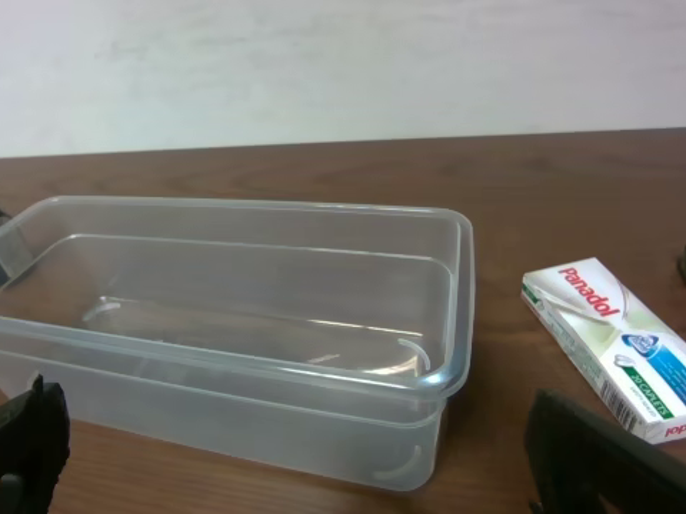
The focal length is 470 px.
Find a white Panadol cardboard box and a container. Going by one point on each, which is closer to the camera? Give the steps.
White Panadol cardboard box: pixel (673, 400), depth ≈ 22.8 cm
Container: pixel (245, 329), depth ≈ 34.9 cm
Comparison: 22.8 < 34.9
Closer: white Panadol cardboard box
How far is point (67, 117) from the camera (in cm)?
68.7
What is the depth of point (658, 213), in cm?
39.1
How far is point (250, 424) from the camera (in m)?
0.231
